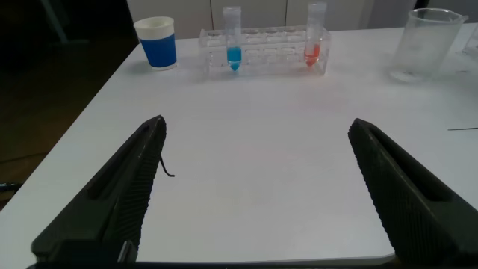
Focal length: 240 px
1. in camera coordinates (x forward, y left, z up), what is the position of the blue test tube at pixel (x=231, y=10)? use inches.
(16.3, 0.2, 8.3)
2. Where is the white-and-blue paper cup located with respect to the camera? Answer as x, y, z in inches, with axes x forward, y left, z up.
(17.8, 5.9, 7.8)
